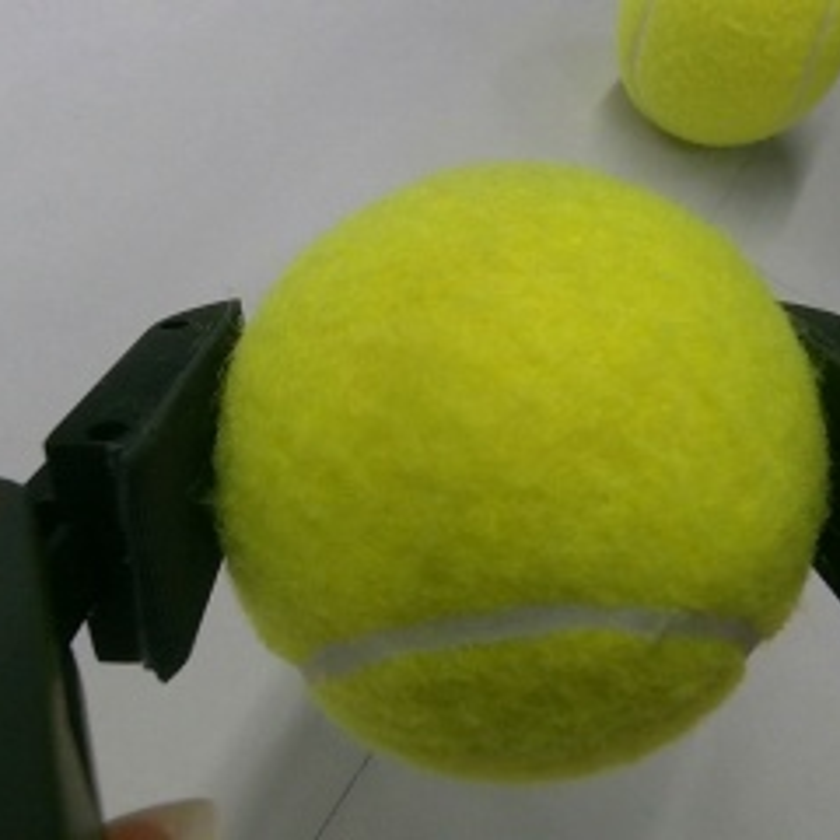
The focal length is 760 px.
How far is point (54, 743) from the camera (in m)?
0.048
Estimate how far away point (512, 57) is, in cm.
25.2
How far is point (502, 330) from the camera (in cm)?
5.3
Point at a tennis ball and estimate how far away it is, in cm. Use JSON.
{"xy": [519, 453], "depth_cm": 5.1}
